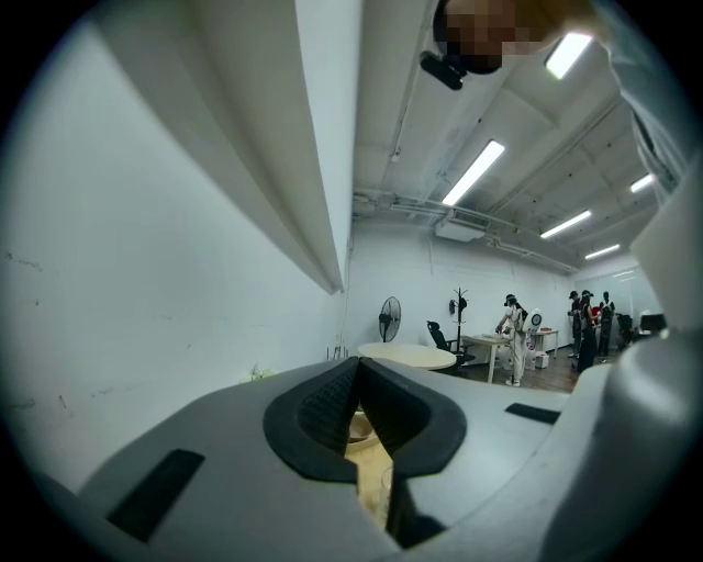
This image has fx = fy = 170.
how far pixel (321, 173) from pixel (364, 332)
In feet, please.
10 feet
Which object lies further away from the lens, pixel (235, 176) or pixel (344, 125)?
pixel (344, 125)
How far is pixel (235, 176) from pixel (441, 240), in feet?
13 feet
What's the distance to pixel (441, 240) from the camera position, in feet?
12 feet
